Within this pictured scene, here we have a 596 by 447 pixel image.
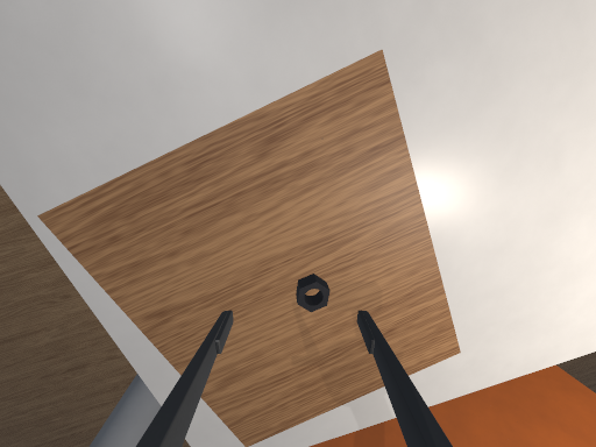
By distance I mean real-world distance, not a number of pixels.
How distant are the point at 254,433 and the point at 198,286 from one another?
0.788 ft

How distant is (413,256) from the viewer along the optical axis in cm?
23.1

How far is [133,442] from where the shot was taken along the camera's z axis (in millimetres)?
335

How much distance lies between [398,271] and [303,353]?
15.3cm

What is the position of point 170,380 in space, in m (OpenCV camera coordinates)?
(-0.152, 0.187, 0.244)

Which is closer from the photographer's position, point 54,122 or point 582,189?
point 54,122

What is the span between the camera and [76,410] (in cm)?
100.0

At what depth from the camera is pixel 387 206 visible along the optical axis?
0.211 m

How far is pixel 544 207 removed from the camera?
232 mm

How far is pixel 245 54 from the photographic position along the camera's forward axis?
0.534 ft

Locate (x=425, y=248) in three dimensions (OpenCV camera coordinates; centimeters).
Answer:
(14.4, 2.8, 23.0)

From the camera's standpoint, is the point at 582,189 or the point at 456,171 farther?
the point at 582,189

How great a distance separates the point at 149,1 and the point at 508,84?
0.309 metres

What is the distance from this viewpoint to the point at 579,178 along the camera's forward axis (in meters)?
0.227

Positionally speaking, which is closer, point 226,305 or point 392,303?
point 226,305

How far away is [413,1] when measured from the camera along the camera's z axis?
16.5 cm

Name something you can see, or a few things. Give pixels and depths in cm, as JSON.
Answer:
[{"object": "nut", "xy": [316, 298], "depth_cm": 22.4}]

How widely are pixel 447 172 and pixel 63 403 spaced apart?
175.4 cm
